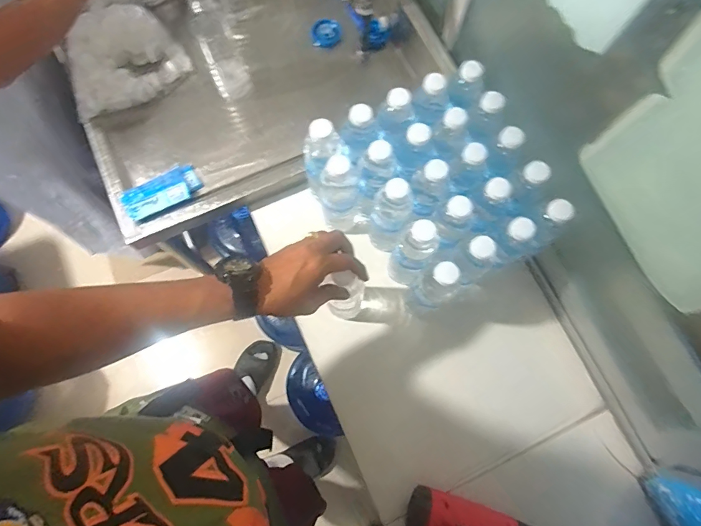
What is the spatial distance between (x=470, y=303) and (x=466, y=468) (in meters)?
0.270

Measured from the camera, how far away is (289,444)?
1.492m

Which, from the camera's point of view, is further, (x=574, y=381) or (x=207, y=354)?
(x=207, y=354)

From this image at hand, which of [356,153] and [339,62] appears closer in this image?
[356,153]

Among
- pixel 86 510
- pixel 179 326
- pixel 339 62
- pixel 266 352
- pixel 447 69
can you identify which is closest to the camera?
pixel 86 510

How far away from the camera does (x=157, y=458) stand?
35.8cm

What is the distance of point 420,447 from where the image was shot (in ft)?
2.291

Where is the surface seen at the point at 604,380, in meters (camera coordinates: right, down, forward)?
(0.432, 0.200, 0.718)

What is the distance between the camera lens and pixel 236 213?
1.234 m

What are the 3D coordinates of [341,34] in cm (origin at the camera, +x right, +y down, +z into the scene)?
(-1.8, -45.8, 84.7)

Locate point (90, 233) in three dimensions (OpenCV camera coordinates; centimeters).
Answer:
(-78.6, -8.9, 127.4)

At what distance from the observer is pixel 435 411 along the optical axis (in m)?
0.718

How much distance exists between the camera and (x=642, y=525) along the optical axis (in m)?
0.680

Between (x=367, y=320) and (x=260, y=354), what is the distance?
930 millimetres

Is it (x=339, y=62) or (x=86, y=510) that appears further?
(x=339, y=62)

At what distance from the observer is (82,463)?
0.945 ft

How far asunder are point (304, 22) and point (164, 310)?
69.4 cm

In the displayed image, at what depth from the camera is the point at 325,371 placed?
2.329 feet

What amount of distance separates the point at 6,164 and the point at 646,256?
1176mm

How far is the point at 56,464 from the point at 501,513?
1.991 ft

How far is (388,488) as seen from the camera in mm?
676

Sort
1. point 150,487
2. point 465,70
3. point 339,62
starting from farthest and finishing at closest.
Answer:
point 339,62
point 465,70
point 150,487

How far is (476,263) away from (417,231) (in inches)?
4.32
